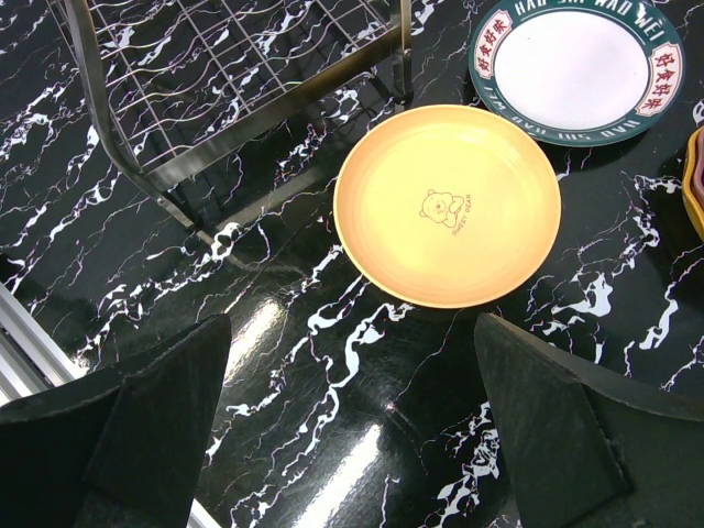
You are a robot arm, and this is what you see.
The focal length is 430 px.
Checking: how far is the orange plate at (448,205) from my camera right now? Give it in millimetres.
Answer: Close to 406 millimetres.
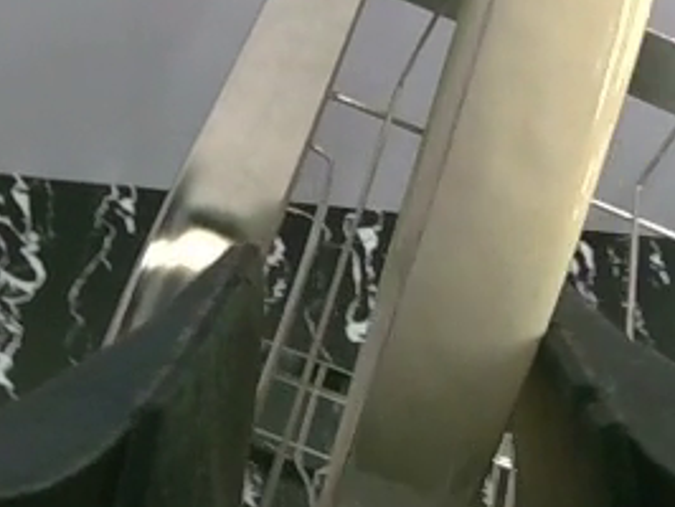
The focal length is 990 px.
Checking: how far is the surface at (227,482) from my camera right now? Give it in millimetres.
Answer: Close to 115 millimetres.
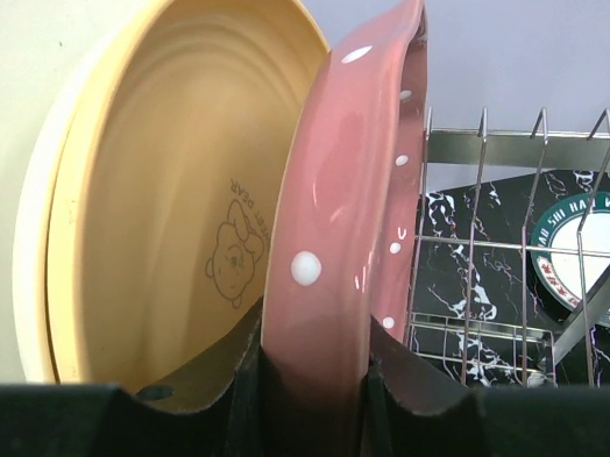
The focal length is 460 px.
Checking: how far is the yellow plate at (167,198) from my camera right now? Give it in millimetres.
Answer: Close to 160 millimetres.
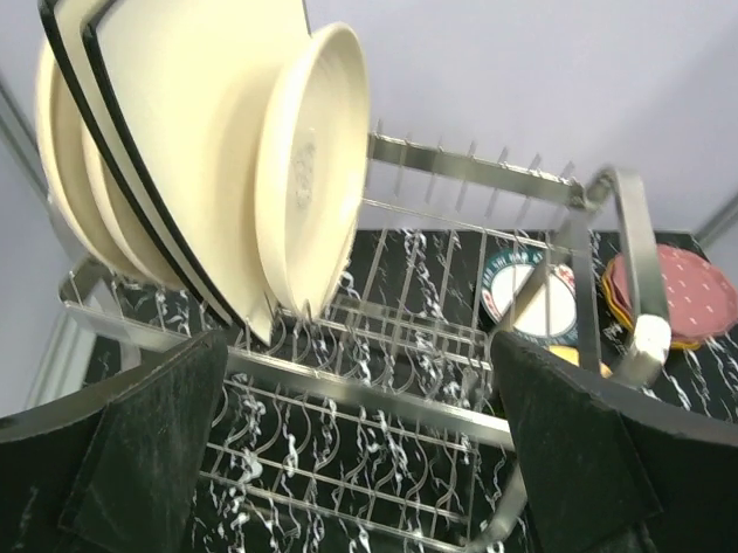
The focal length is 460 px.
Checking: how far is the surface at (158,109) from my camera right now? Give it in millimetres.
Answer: Close to 209 millimetres.
